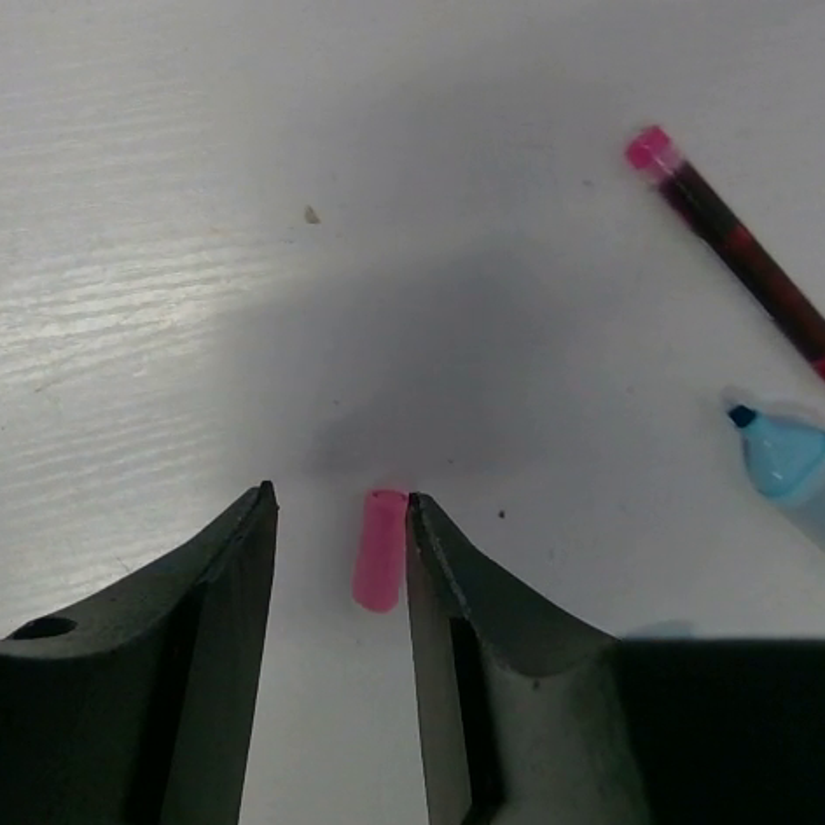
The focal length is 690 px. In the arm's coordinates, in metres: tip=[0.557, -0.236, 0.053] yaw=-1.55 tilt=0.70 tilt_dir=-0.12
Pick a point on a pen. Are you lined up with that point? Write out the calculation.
Pen: pixel (652, 152)
Spot straight below the gripper: (332, 469)
Offset right in the picture ≈ 0.078 m
Offset up in the picture ≈ 0.079 m
Picture right, in the arm's axes = (cos(yaw), sin(yaw)) = (cos(-1.55), sin(-1.55)) = (0.021, -1.000)
Picture up, in the arm's axes = (-sin(yaw), cos(yaw)) = (1.000, 0.021)
Move = offset right × picture right + offset up × picture up = 0.078 × (0.021, -1.000) + 0.079 × (1.000, 0.021) = (0.081, -0.076) m
Goal = tip + move = (0.557, -0.236) + (0.081, -0.076) = (0.638, -0.312) m
Length of the move = √(0.081² + (-0.076)²) = 0.111 m
Lined up (within 0.02 m)? 0.111 ≥ 0.02, so no
